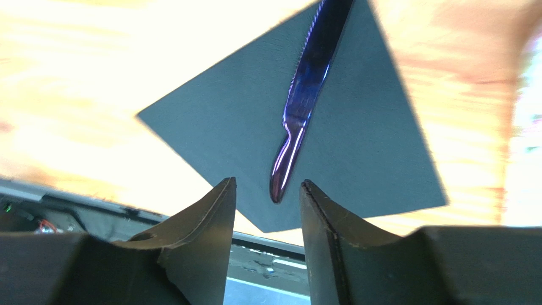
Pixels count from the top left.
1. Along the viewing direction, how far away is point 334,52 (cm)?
Somewhere near 16.3 cm.
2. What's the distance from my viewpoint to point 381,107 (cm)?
Point 381,107 sits about 18.2 cm away.
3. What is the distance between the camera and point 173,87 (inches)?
Close to 8.2 in.
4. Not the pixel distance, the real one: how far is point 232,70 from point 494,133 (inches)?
7.1 in
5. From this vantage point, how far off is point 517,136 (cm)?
17.4 cm.
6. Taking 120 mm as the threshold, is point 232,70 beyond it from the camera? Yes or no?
yes
